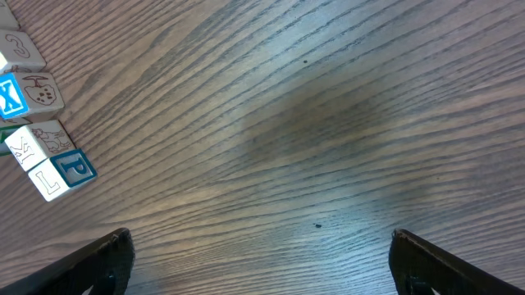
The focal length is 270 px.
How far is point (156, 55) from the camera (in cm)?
19.8
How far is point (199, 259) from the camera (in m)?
0.24
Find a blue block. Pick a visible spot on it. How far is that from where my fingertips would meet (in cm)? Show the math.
Where the fingertips would meet: pixel (259, 244), depth: about 9.5 cm
Blue block: pixel (13, 105), depth: about 20.2 cm
Forward = object depth - fingertip depth = 20.2 - 9.5 = 10.7 cm
Right of the fingertips: about -18.8 cm
Down from the fingertips: about -6.6 cm
Straight-line distance = sqrt(forward^2 + right^2 + down^2) = sqrt(10.7^2 + (-18.8)^2 + (-6.6)^2) = 22.6 cm
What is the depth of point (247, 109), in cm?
19.4
